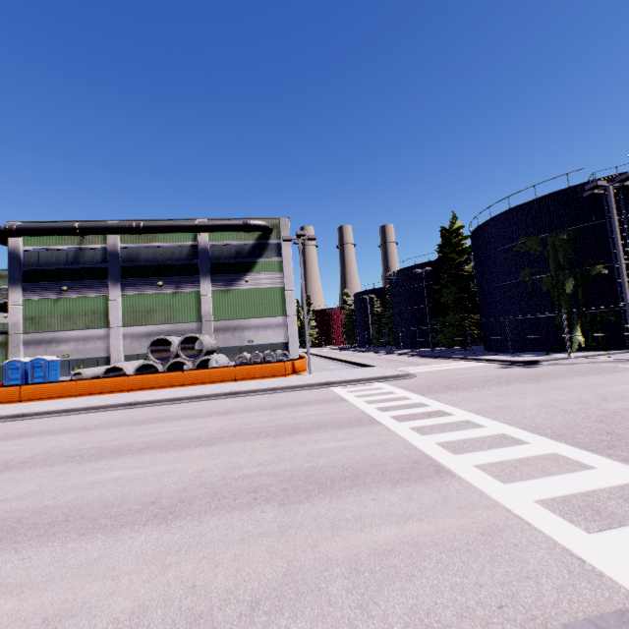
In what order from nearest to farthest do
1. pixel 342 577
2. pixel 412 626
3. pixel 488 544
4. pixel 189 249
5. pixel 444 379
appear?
1. pixel 412 626
2. pixel 342 577
3. pixel 488 544
4. pixel 444 379
5. pixel 189 249

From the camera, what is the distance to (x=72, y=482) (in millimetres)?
6859

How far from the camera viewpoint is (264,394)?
54.3 feet

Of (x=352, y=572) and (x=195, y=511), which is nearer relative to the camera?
(x=352, y=572)

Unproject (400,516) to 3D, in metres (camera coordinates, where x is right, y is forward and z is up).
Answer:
(1.25, 4.59, -2.95)

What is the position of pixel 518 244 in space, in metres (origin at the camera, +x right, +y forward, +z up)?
(16.88, 26.03, 5.82)

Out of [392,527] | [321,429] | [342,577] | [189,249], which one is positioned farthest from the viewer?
[189,249]

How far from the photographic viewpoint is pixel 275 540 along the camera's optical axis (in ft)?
14.0

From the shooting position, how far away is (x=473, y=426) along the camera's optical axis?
27.9 ft

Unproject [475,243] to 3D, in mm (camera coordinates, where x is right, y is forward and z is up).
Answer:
(16246, 31797, 7204)

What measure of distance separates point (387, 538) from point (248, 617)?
1916mm

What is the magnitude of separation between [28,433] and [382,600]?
47.5 ft

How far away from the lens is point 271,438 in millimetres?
8805

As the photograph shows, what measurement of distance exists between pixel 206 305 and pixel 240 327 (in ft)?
12.4

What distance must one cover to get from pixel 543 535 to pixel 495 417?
226 inches

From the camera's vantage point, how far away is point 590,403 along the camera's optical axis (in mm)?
9805

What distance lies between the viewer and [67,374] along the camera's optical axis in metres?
27.8

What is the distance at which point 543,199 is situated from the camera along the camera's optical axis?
24469mm

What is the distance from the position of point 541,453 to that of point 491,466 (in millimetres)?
1287

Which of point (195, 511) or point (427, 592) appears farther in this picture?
point (195, 511)

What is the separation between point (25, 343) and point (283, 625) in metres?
35.0

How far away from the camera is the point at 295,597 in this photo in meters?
3.29
